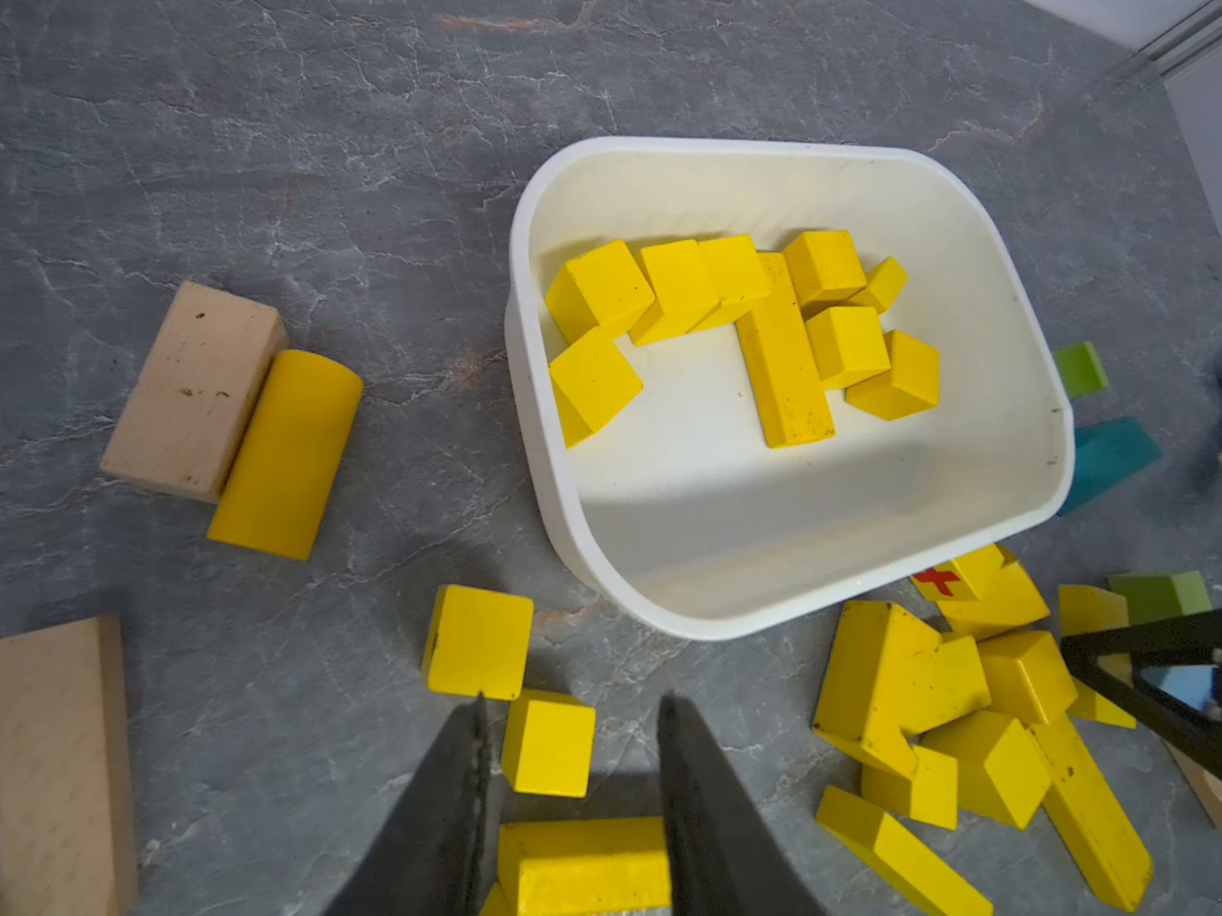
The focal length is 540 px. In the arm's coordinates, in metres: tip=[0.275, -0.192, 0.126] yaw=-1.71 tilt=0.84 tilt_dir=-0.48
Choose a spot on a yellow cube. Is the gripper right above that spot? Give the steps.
Yellow cube: pixel (549, 740)
Going straight down, the gripper lands at: (471, 681)
Error right in the image ≈ 0.028 m
Error up in the image ≈ -0.018 m
Image right, in the arm's axes = (cos(yaw), sin(yaw)) = (cos(-1.71), sin(-1.71)) = (-0.139, -0.990)
Image up, in the arm's axes = (-sin(yaw), cos(yaw)) = (0.990, -0.139)
Move = error right · image right + error up · image up = 0.028 · (-0.139, -0.990) + (-0.018) · (0.990, -0.139) = (-0.022, -0.025) m
Target = tip + move = (0.275, -0.192) + (-0.022, -0.025) = (0.253, -0.217) m
Distance to move = √((-0.022)² + (-0.025)²) = 0.033 m
Lined up (within 0.02 m)? 0.033 ≥ 0.02, so no
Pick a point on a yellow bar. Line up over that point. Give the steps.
Yellow bar: pixel (582, 866)
Going straight down, the gripper lands at: (471, 681)
Error right in the image ≈ 0.037 m
Error up in the image ≈ -0.050 m
Image right, in the arm's axes = (cos(yaw), sin(yaw)) = (cos(-1.71), sin(-1.71)) = (-0.139, -0.990)
Image up, in the arm's axes = (-sin(yaw), cos(yaw)) = (0.990, -0.139)
Move = error right · image right + error up · image up = 0.037 · (-0.139, -0.990) + (-0.050) · (0.990, -0.139) = (-0.055, -0.030) m
Target = tip + move = (0.275, -0.192) + (-0.055, -0.030) = (0.220, -0.222) m
Distance to move = √((-0.055)² + (-0.030)²) = 0.063 m
Lined up before the move (within 0.02 m)? 0.063 ≥ 0.02, so no
